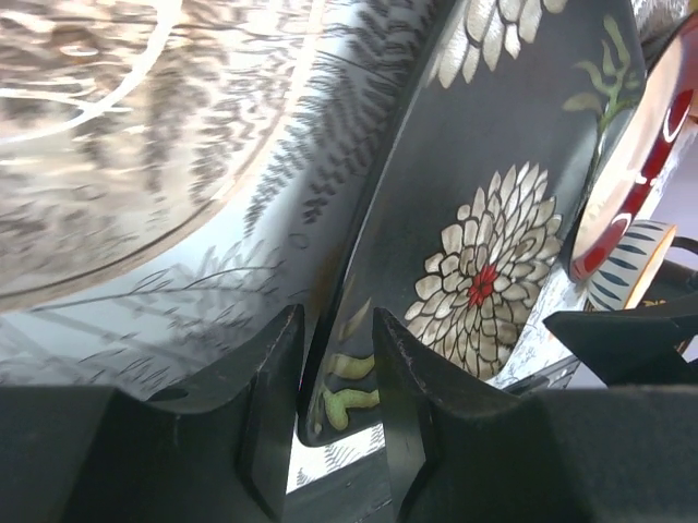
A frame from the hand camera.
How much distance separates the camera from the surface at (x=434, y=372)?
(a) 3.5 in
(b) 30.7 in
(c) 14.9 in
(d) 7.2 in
a
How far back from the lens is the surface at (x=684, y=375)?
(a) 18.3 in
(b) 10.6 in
b
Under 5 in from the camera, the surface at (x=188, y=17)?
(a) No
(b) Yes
b
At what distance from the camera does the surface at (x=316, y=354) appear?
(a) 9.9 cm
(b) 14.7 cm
b
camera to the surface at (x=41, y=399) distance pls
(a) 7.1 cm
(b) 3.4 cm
b
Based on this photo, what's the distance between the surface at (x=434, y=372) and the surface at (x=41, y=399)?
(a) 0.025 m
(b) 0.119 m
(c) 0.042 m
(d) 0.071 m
d
